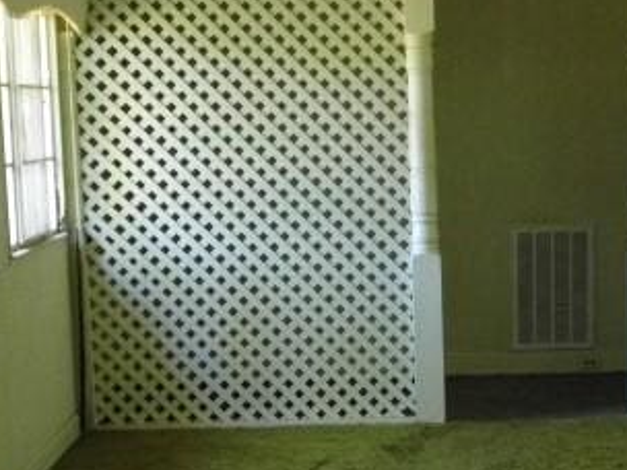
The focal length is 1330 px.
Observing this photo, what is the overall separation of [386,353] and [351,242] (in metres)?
0.57

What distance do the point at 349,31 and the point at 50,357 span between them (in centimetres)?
206

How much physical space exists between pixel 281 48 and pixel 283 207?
753 millimetres

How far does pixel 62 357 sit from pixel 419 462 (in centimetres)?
175

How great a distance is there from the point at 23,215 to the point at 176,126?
94cm

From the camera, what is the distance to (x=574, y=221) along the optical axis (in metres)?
7.86

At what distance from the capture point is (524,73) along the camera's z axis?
7.83 meters

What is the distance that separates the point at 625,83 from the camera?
781cm

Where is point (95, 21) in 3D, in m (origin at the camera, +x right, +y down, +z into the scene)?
(-1.02, -1.00, 6.38)

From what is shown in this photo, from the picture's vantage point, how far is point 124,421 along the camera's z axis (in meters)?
6.54

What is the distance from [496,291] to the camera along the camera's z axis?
7.93 metres

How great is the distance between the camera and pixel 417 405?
647 centimetres

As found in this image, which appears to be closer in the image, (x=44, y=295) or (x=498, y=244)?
(x=44, y=295)

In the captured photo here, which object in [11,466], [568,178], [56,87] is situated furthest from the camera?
[568,178]

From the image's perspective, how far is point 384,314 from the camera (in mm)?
6439

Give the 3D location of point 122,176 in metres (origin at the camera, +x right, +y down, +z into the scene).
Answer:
(-0.91, -0.28, 6.45)

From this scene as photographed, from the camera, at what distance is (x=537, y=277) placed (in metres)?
7.90

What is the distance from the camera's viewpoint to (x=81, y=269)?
21.2 feet

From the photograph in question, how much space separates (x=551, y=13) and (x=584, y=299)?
5.63 ft

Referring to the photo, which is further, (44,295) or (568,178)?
(568,178)

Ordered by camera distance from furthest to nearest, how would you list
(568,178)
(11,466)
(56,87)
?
(568,178)
(56,87)
(11,466)

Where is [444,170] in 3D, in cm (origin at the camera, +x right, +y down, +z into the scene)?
(78, -39, 792)

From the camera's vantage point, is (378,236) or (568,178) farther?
(568,178)
